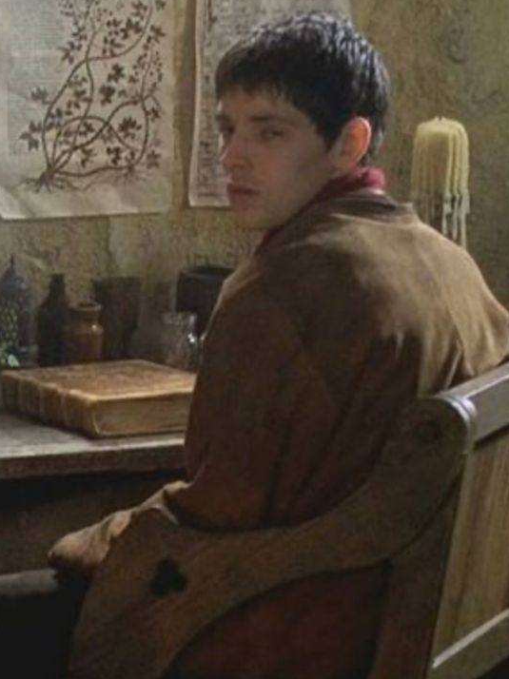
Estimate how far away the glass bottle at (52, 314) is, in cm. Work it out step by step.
Opposite edges: (56, 273), (46, 366)
Actual size ≈ 16.5 cm
Size in the image = √((56 - 46)² + (366 - 273)²) = 94 px
Focal length ≈ 2120 px
Depth = focal length × actual size / size in the image = 2120 × 16.5 / 94 = 372.1 cm
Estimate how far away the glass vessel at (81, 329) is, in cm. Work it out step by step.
Opposite edges: (83, 303), (83, 363)
Actual size ≈ 10.6 cm
Size in the image = 363 - 303 = 60 px
Depth = focal length × actual size / size in the image = 2120 × 10.6 / 60 = 374.5 cm
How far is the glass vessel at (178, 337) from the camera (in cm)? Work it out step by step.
Opposite edges: (179, 312), (179, 369)
Actual size ≈ 10.0 cm
Size in the image = 369 - 312 = 57 px
Depth = focal length × actual size / size in the image = 2120 × 10.0 / 57 = 371.9 cm
